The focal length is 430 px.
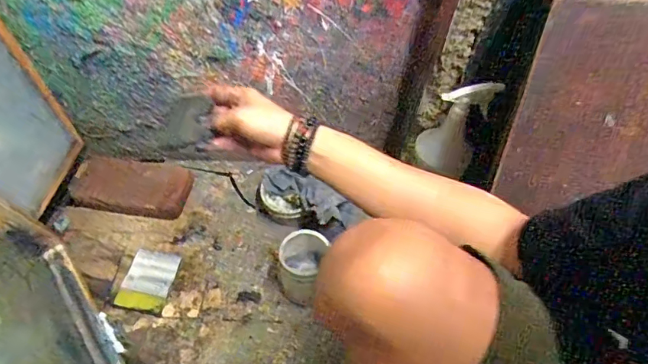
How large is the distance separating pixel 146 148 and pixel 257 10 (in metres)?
0.501

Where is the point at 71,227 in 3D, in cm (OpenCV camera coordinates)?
(-59.4, 10.6, 102.0)

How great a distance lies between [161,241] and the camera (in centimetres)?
101.0

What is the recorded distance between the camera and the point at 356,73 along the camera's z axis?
91.9cm

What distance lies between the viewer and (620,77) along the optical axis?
45.7 centimetres

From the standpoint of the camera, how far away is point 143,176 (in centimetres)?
109.0

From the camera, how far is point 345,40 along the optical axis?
85.5cm

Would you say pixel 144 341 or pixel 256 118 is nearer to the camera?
pixel 256 118

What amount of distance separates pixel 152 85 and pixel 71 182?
1.167ft

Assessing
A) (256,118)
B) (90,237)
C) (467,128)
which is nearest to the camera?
(256,118)

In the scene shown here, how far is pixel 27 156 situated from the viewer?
2.944 ft

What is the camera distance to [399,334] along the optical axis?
306mm

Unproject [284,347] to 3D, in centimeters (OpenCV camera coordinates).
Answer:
(-7.7, 32.2, 84.2)

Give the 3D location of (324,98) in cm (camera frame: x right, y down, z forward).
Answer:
(0.1, -18.6, 97.3)

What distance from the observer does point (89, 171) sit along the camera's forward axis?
1.101m

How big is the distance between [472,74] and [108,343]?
0.806 m

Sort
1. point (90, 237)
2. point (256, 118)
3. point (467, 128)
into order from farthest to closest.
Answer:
point (90, 237), point (467, 128), point (256, 118)

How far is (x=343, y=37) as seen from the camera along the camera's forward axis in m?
0.851

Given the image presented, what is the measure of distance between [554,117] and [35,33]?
3.079ft

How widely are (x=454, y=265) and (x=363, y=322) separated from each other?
0.080 meters

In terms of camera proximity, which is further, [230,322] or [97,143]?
[97,143]

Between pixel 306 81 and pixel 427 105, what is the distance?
0.264 m

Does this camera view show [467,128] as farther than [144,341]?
No
